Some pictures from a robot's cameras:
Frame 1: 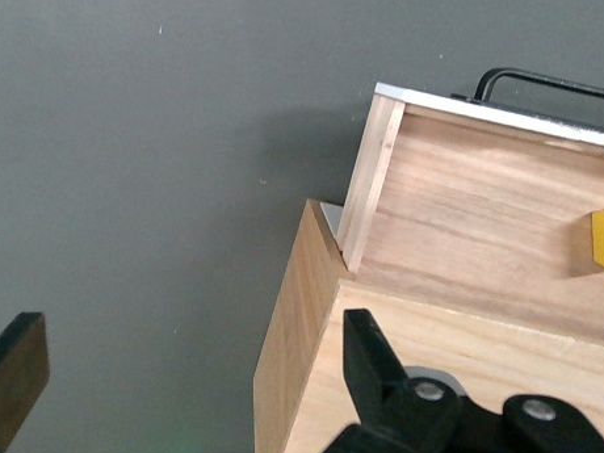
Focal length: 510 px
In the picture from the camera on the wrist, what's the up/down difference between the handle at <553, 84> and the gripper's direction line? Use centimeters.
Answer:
9.4 centimeters up.
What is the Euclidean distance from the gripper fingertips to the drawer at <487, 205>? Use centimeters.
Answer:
About 37.9 centimeters.
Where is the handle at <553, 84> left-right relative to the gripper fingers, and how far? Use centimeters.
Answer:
27.3 centimeters to the right.
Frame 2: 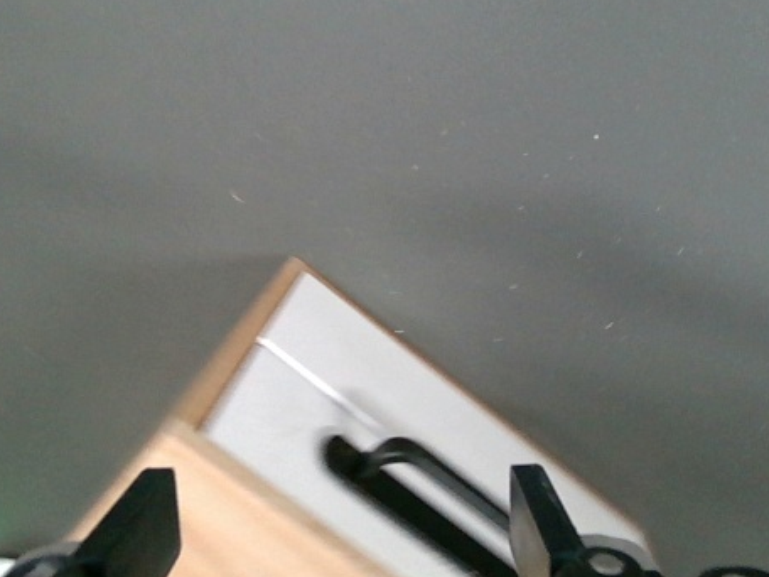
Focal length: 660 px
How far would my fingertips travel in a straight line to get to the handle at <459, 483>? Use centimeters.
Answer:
About 18.1 centimeters.
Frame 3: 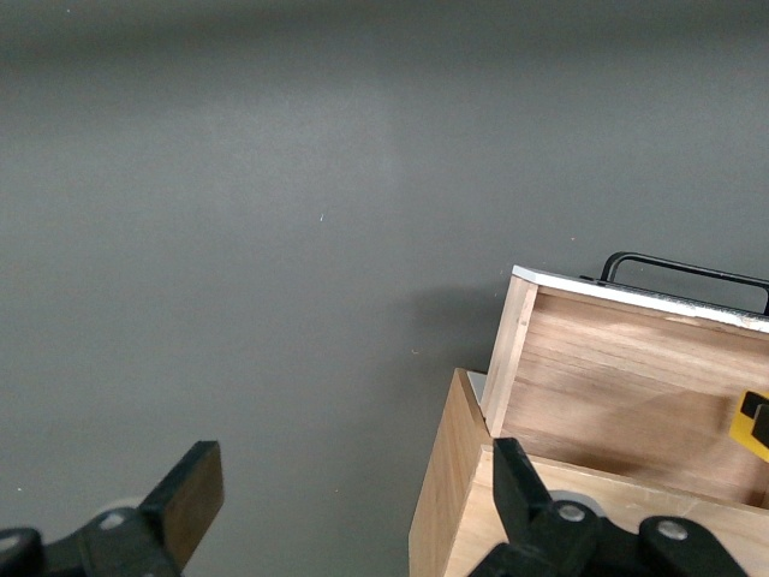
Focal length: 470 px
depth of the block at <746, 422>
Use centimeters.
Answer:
About 42.7 centimeters.
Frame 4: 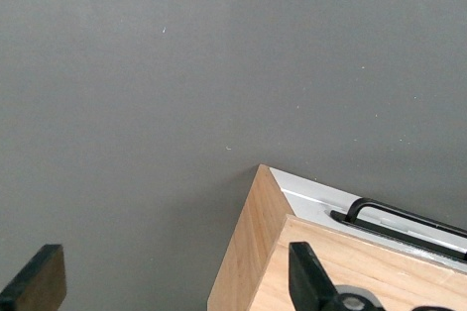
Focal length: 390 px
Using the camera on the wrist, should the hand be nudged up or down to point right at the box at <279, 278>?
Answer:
Down.
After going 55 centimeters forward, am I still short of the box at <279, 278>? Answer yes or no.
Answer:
No.
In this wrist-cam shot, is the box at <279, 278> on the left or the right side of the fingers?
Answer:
Right.
